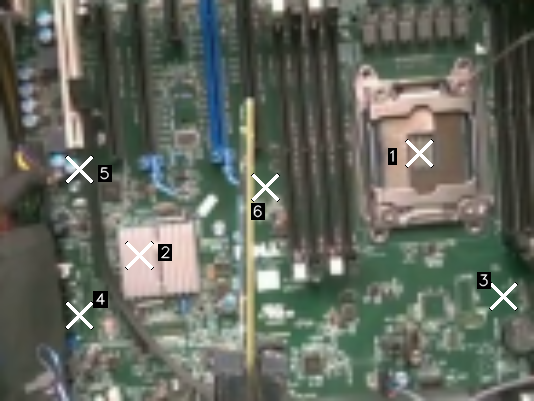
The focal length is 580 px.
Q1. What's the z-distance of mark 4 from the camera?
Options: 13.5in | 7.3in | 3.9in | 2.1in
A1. 13.5in

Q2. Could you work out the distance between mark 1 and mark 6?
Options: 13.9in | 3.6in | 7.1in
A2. 3.6in

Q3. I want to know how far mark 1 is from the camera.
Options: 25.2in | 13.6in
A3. 13.6in

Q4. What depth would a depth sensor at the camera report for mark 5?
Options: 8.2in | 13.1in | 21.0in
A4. 13.1in

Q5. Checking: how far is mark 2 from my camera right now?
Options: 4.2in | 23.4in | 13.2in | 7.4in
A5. 13.2in

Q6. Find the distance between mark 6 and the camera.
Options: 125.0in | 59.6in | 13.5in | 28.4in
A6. 13.5in

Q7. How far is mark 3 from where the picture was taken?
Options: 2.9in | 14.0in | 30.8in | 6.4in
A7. 14.0in

